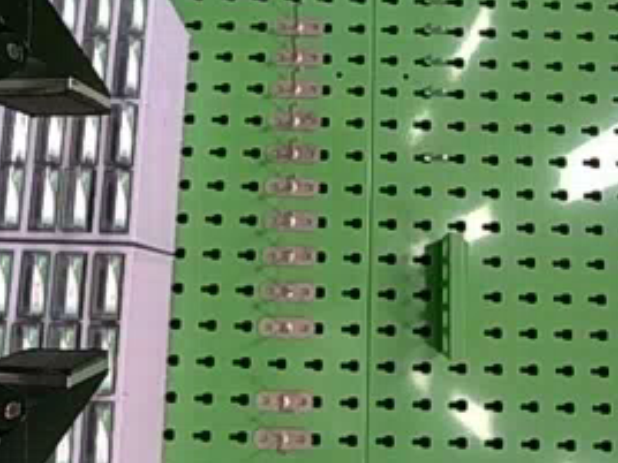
Point <443, 107> from point <439, 346>, distance? [cm]
approx. 34.9 cm
Estimate the camera's range to point <443, 107>. [cm]
approx. 73.3 cm
Pick the nearer of point <58, 137> and point <347, 118>.
point <58, 137>
Point <58, 137> from point <450, 245>, distance? [cm]
approx. 49.3 cm
Estimate how far from the lens point <450, 245> is. [cm]
approx. 64.2 cm
What depth does the camera see point <335, 367> at? [cm]
approx. 68.9 cm
